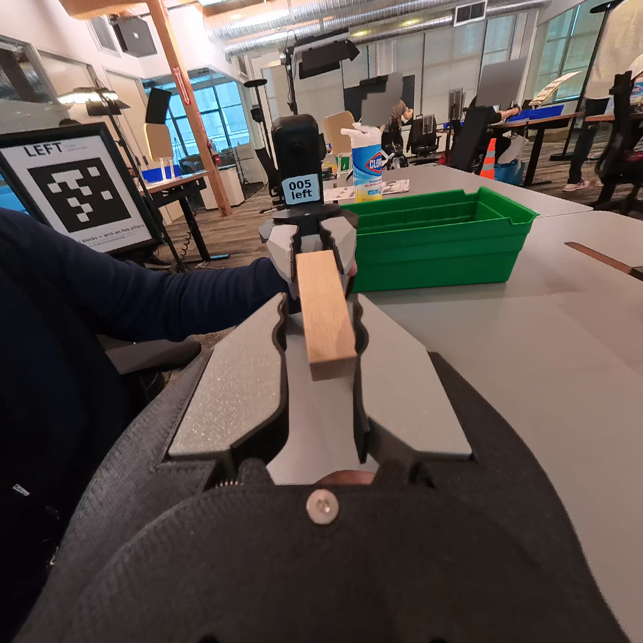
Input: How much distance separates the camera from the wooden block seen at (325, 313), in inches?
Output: 6.4 inches.
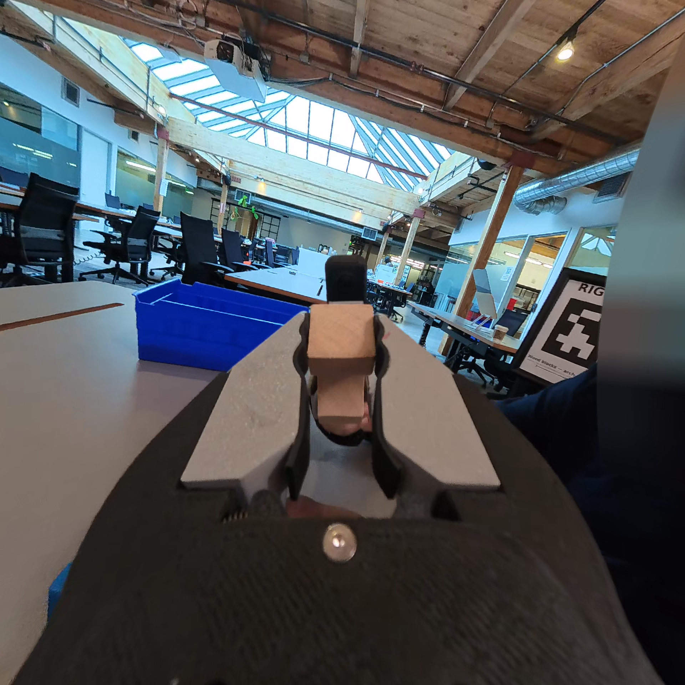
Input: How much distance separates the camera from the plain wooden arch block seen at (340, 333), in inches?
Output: 4.9 inches.
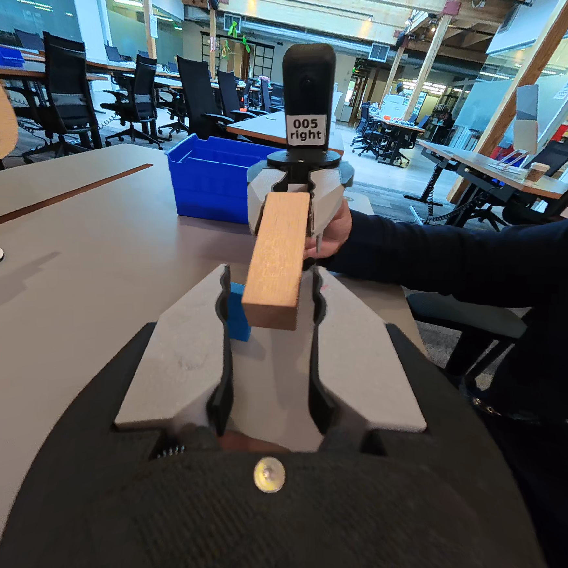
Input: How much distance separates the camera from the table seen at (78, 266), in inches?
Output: 12.3 inches.
